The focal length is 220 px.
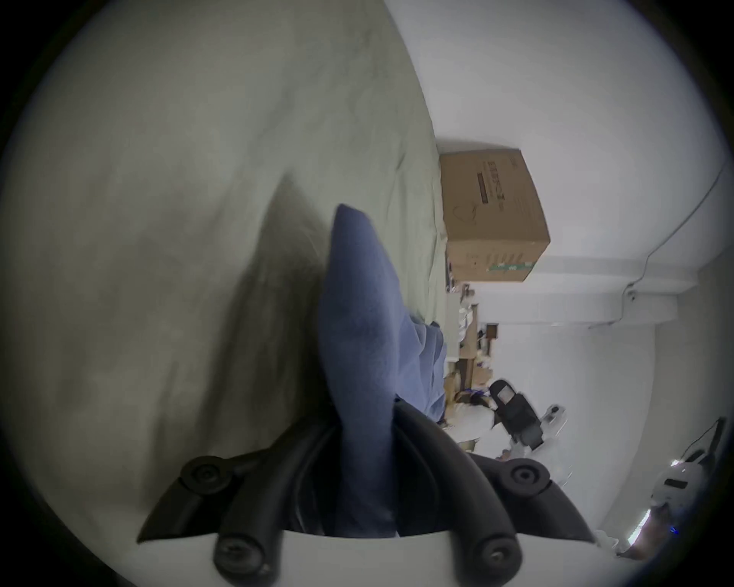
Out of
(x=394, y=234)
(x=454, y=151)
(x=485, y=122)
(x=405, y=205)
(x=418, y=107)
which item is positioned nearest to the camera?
(x=394, y=234)

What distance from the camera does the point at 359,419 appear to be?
7.2 cm

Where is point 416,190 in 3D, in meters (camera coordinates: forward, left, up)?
(0.358, -0.088, 0.188)

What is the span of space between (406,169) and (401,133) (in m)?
0.059

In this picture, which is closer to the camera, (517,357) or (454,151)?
(454,151)

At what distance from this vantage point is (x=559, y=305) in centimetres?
238.0

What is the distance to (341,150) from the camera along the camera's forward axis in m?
0.133

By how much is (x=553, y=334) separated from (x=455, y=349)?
9.167ft

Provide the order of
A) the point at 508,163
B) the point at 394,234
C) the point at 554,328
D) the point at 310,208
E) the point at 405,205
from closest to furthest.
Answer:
the point at 310,208
the point at 394,234
the point at 405,205
the point at 508,163
the point at 554,328

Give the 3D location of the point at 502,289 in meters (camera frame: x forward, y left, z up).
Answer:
(2.751, -1.950, 0.076)

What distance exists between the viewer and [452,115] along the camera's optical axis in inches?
30.82

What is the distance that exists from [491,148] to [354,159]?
125.5cm

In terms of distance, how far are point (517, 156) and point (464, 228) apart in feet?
2.055

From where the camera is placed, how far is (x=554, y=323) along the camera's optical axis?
7.704ft

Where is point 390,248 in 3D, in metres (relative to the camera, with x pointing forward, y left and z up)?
(0.243, -0.027, 0.053)

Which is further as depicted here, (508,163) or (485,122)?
(508,163)

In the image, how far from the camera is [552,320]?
2376 mm

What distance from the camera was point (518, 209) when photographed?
0.784 meters

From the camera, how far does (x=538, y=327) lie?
8.032ft

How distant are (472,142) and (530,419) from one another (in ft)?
4.198

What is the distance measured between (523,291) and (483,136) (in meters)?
2.452

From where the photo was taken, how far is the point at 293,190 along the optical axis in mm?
99

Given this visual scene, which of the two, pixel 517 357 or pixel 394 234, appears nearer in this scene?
pixel 394 234
